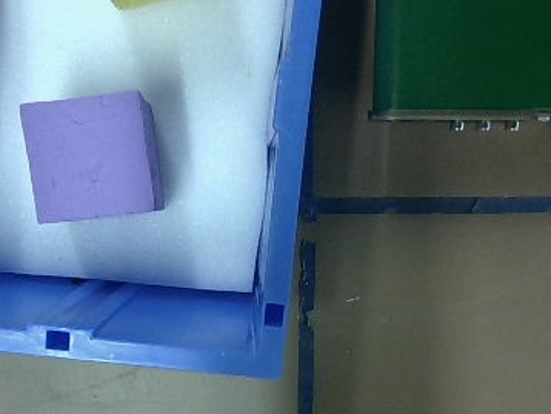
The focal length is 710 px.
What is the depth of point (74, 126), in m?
0.35
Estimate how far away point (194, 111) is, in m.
0.40
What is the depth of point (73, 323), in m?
0.34
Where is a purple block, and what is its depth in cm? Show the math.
Position in the image: (91, 154)
Opposite edges: (84, 97), (99, 218)
Size in the image = √((99 − 84)² + (218 − 97)²) = 122 px
Real size ≈ 5.9 cm
Distance = focal length × real size / size in the image = 710 × 5.9 / 122 = 34.3 cm
